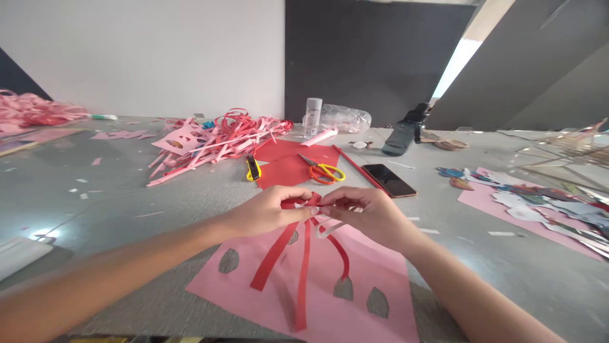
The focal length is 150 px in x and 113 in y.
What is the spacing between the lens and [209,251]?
253 mm

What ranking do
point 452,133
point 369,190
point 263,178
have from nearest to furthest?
point 369,190, point 263,178, point 452,133

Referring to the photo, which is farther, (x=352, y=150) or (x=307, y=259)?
(x=352, y=150)

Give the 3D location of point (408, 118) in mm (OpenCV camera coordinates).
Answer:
(339, -227, 479)

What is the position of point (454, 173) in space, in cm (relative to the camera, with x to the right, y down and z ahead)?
(50.4, 0.6, 49.5)

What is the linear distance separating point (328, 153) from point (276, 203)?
0.400 meters

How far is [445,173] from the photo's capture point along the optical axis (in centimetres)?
49.2

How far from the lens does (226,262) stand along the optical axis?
0.776 ft

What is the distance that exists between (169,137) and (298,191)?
57.0 cm

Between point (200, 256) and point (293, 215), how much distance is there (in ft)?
0.655

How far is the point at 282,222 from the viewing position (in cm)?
18.6

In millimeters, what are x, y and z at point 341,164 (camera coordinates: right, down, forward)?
(129, -32, 501)

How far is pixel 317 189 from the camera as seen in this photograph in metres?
0.394

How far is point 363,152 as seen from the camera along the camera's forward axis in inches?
23.43

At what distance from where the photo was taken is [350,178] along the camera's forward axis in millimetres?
436

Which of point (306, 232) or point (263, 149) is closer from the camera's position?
point (306, 232)

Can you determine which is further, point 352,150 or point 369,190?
point 352,150

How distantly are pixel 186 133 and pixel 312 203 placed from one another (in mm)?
602

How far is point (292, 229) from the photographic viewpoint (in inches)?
7.78

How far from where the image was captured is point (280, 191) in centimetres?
21.7

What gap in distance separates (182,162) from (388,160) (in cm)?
69.4

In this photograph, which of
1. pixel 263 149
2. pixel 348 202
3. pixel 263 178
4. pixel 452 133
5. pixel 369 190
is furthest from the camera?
pixel 452 133

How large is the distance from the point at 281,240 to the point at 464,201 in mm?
489
